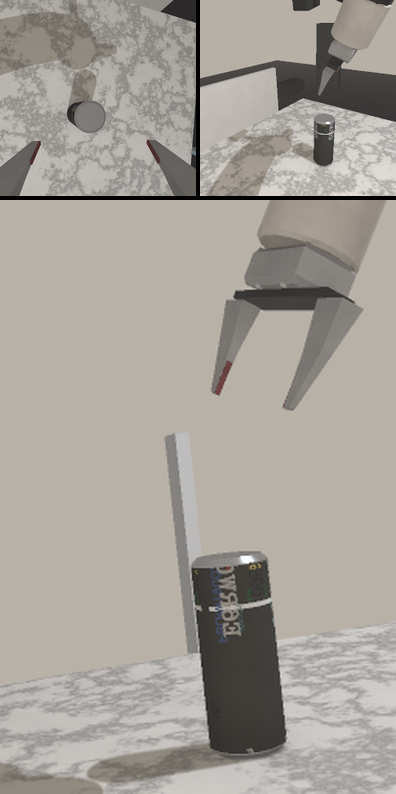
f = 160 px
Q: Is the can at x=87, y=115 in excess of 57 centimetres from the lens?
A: no
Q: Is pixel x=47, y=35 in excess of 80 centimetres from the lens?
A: no
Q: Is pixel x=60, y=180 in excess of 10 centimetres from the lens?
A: yes
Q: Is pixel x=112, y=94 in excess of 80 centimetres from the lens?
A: no
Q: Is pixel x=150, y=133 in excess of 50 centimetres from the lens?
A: no
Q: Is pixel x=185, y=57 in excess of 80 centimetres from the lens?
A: no
